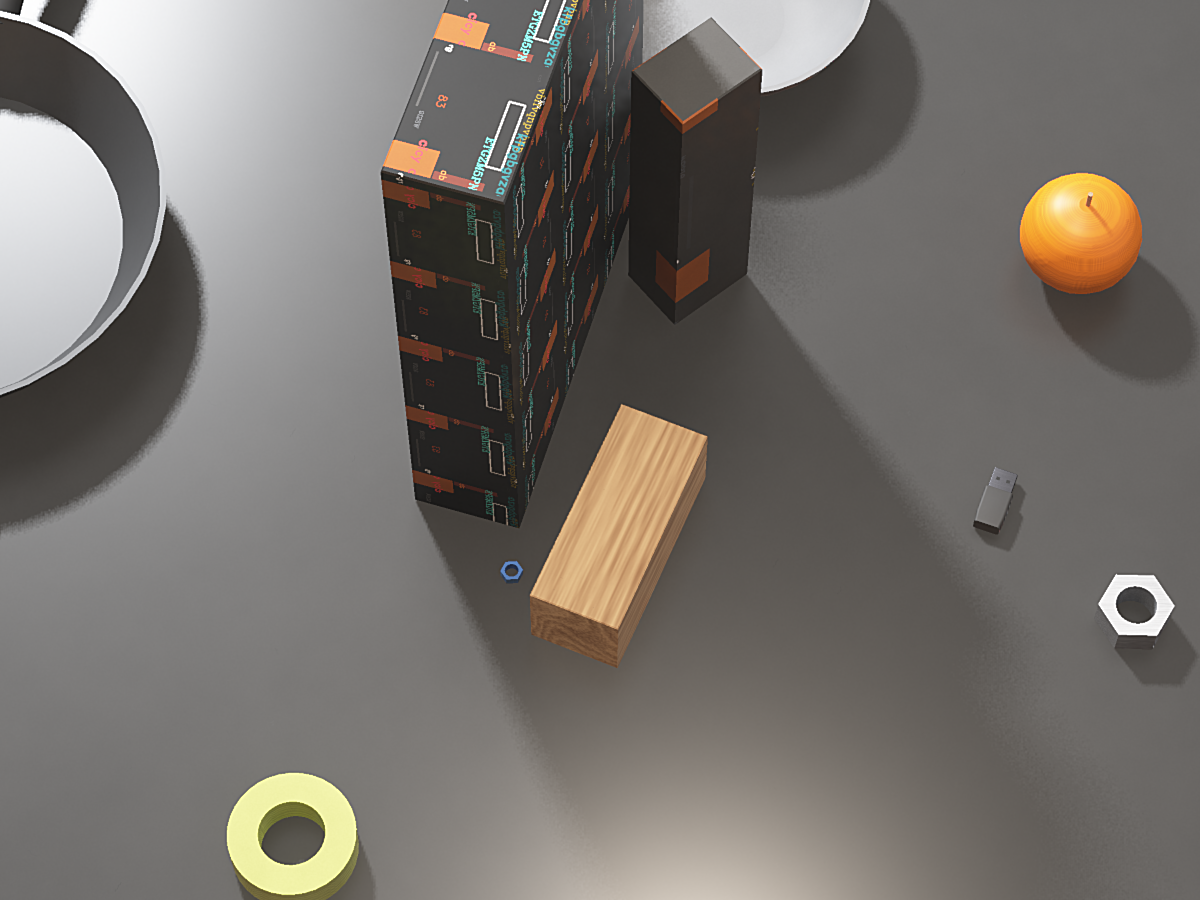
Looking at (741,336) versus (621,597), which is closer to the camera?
(621,597)

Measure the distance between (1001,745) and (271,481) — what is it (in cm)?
38.6

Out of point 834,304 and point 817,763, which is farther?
point 834,304

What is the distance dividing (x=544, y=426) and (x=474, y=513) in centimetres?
5.6

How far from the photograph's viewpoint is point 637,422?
1.692 m

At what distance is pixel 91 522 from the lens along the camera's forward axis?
1.718 metres

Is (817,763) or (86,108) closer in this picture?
(817,763)

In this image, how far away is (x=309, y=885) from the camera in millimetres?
1611

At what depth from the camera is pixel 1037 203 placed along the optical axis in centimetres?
174.9

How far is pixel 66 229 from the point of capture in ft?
5.878

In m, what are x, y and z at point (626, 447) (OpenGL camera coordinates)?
(0.013, 0.001, -1.685)

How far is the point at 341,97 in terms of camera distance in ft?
6.016

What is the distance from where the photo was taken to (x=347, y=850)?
5.311 ft

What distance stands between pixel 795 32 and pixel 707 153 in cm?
22.8

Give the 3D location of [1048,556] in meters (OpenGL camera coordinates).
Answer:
(0.222, -0.053, -1.710)

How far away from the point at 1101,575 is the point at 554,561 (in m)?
0.274

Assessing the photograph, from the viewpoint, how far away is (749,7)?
185.5 cm
